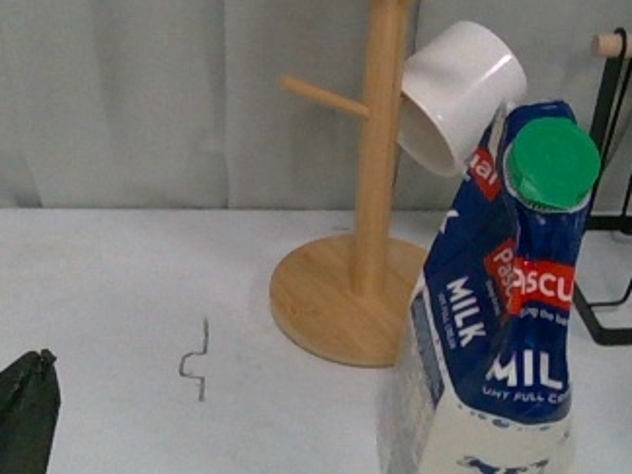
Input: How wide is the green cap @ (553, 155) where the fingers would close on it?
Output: Close to 3.0 centimeters.
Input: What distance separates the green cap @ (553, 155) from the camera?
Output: Somewhere near 25.8 centimeters.
